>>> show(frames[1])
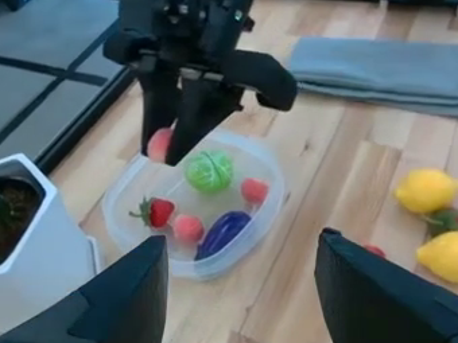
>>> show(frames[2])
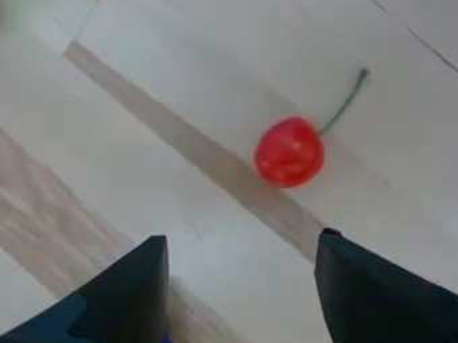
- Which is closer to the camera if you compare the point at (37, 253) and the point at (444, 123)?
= point at (444, 123)
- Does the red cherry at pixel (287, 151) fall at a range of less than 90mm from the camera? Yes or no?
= No.
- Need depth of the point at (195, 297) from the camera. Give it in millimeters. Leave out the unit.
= 187
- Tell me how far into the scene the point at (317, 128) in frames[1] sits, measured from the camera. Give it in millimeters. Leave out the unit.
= 541
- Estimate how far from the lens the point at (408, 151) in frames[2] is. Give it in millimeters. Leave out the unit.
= 169
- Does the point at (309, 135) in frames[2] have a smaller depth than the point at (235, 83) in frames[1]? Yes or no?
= Yes.
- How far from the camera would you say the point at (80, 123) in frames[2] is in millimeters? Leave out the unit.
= 185
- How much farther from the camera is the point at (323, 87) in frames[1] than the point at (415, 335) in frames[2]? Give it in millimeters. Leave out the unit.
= 507
